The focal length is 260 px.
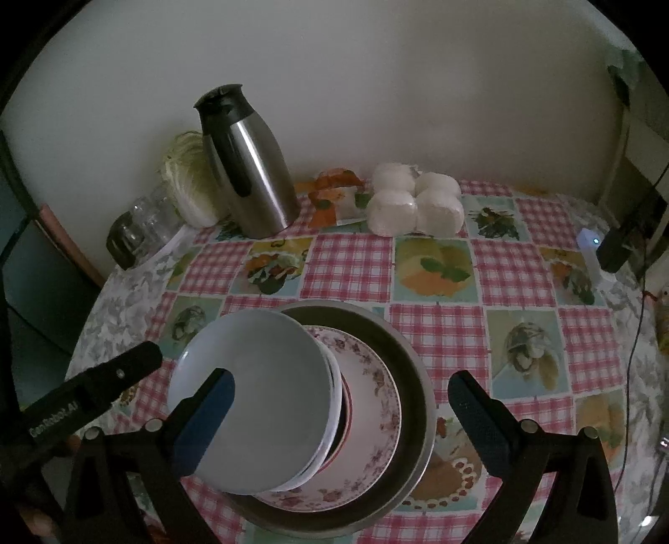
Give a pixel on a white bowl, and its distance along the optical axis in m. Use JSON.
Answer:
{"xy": [255, 397], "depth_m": 0.148}

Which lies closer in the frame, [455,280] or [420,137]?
[455,280]

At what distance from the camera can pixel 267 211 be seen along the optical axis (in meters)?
0.410

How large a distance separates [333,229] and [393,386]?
0.287 meters

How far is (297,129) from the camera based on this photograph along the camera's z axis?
45.6 cm

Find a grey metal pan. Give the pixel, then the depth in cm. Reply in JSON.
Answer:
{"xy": [412, 378], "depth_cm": 20.8}

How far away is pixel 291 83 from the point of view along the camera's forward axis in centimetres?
36.8

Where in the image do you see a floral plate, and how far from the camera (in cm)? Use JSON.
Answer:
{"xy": [371, 389], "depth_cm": 22.8}

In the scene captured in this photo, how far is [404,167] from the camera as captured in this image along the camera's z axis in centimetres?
37.9

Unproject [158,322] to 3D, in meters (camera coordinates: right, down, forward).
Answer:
(-0.323, 0.048, 0.379)

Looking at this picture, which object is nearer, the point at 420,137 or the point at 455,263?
the point at 455,263

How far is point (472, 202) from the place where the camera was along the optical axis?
0.408 meters

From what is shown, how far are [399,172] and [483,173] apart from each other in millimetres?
239

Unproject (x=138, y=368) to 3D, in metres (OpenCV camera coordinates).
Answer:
(-0.113, 0.041, 0.108)

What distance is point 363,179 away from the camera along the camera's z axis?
0.523 m

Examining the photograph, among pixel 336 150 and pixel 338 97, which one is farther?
pixel 336 150

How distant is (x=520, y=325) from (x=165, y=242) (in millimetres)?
698

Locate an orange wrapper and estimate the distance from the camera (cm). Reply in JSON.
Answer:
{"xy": [335, 193], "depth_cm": 40.9}

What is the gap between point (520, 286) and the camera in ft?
0.960

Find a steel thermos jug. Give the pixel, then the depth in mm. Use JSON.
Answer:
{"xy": [250, 167], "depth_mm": 334}

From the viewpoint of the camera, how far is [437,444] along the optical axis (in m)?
0.217

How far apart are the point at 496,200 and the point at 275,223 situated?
0.416 metres
